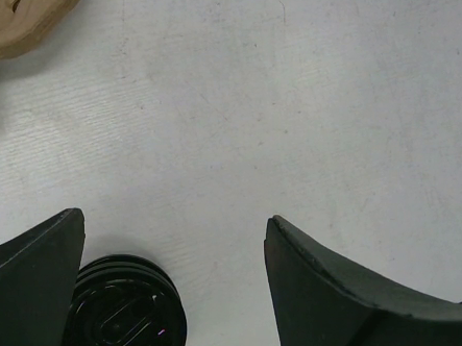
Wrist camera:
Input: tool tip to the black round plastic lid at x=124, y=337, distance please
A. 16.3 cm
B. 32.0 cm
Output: A. 16.3 cm
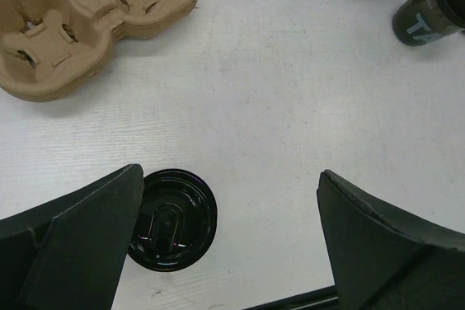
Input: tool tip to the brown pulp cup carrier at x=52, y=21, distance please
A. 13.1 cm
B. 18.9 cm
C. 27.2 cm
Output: C. 27.2 cm
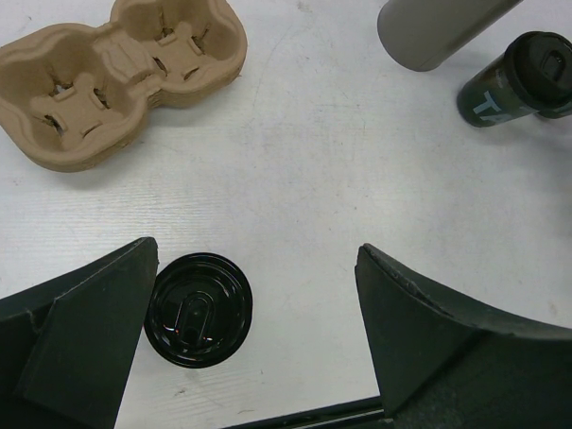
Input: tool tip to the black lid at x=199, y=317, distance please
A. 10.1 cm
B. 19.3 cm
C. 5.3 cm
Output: B. 19.3 cm
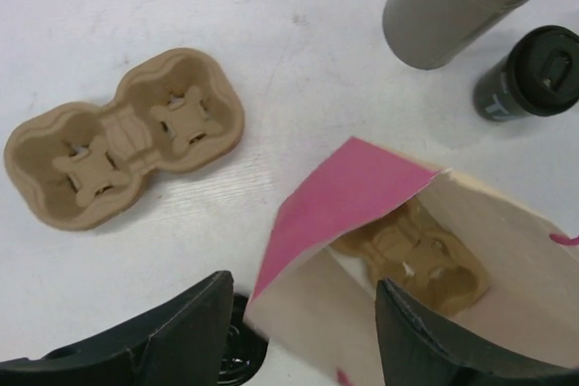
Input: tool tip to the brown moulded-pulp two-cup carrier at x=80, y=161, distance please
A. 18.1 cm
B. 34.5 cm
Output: B. 34.5 cm
